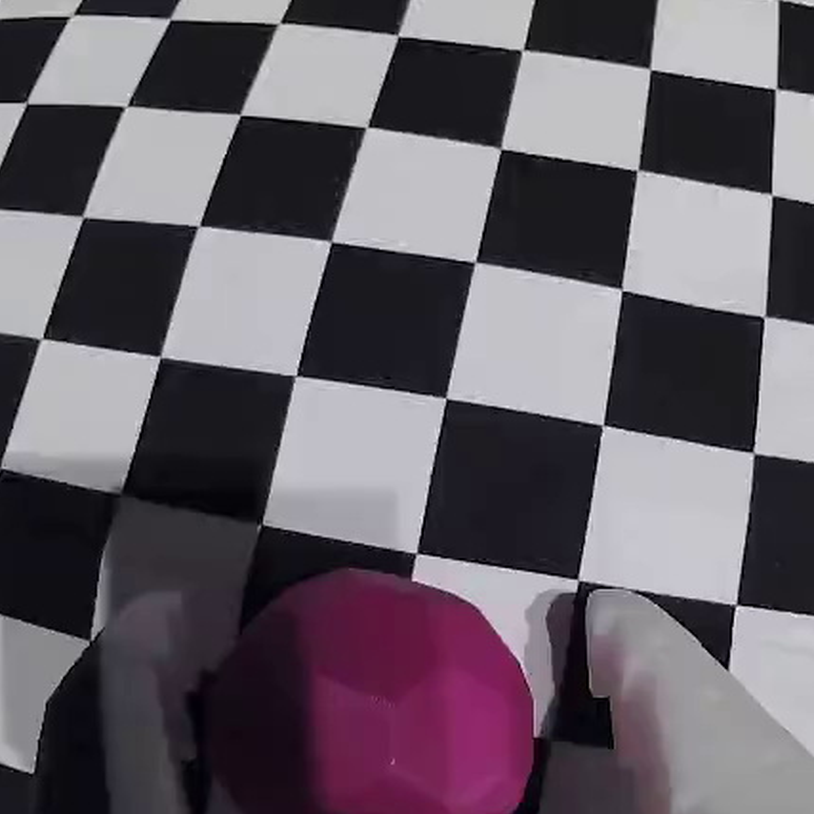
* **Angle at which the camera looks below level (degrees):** 69
